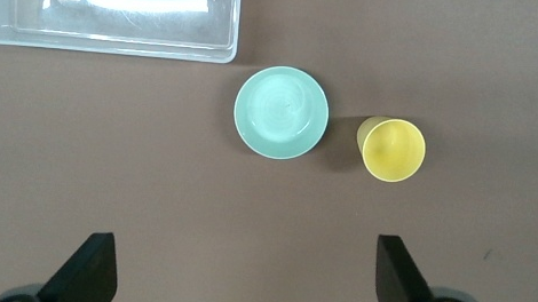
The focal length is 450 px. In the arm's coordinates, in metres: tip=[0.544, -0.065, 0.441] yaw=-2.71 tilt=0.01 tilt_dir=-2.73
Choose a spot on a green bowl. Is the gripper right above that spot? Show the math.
Green bowl: at (282, 106)
Spot straight below the gripper: (262, 111)
Offset right in the image ≈ 0.028 m
Offset up in the image ≈ 0.006 m
Image right, in the arm's axes = (cos(yaw), sin(yaw)) = (cos(-2.71), sin(-2.71)) = (-0.908, -0.418)
Image up, in the arm's axes = (-sin(yaw), cos(yaw)) = (0.418, -0.908)
Move = offset right · image right + offset up · image up = 0.028 · (-0.908, -0.418) + 0.006 · (0.418, -0.908) = (-0.023, -0.017) m
Goal = tip + move = (0.544, -0.065) + (-0.023, -0.017) = (0.521, -0.082) m
Distance to move = √((-0.023)² + (-0.017)²) = 0.029 m
Lined up (within 0.02 m)? 0.029 ≥ 0.02, so no
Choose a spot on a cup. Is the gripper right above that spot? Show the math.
Cup: at (390, 143)
Spot straight below the gripper: (262, 111)
Offset right in the image ≈ 0.162 m
Offset up in the image ≈ -0.038 m
Image right, in the arm's axes = (cos(yaw), sin(yaw)) = (cos(-2.71), sin(-2.71)) = (-0.908, -0.418)
Image up, in the arm's axes = (-sin(yaw), cos(yaw)) = (0.418, -0.908)
Move = offset right · image right + offset up · image up = 0.162 · (-0.908, -0.418) + (-0.038) · (0.418, -0.908) = (-0.163, -0.033) m
Goal = tip + move = (0.544, -0.065) + (-0.163, -0.033) = (0.381, -0.098) m
Distance to move = √((-0.163)² + (-0.033)²) = 0.166 m
Lined up (within 0.02 m)? 0.166 ≥ 0.02, so no
